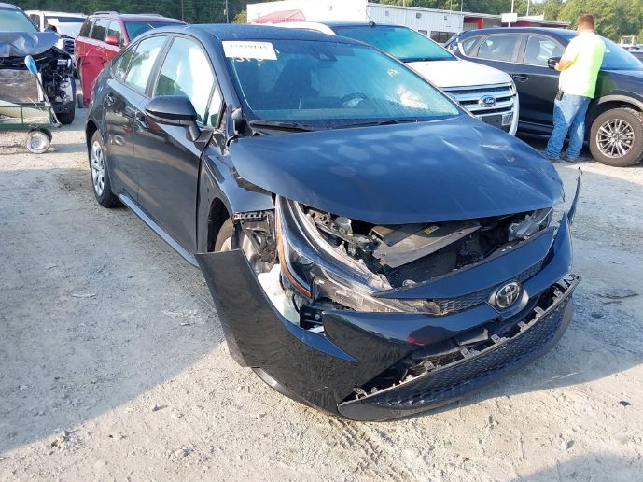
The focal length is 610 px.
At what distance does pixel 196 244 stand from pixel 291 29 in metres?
1.81

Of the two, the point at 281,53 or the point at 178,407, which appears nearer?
the point at 178,407

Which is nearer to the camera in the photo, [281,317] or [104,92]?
[281,317]

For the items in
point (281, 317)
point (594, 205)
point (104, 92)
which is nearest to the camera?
point (281, 317)

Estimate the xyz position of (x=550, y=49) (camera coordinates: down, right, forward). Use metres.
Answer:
(-3.00, 3.58, 9.43)

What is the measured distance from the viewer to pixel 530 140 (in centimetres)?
1019

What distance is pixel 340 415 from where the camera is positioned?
8.57ft

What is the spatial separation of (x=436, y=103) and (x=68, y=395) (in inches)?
113

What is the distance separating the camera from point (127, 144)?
474 cm

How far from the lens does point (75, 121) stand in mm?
10965

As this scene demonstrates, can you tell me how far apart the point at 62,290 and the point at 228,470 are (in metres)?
2.21

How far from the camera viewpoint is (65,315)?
381 cm

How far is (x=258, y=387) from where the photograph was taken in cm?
314

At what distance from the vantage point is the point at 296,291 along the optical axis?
8.46ft

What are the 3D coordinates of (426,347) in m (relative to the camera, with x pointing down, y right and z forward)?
(0.44, 0.43, 2.51)

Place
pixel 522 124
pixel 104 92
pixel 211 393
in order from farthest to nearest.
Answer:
pixel 522 124, pixel 104 92, pixel 211 393

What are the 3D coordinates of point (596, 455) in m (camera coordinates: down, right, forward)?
(0.93, 1.19, 2.66)

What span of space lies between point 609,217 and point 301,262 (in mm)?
4534

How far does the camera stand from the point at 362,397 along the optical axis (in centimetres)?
253

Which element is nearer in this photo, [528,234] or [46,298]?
[528,234]

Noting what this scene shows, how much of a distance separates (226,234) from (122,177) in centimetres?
217

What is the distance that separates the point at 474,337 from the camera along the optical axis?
2578mm

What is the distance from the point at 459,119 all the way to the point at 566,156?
17.8 ft
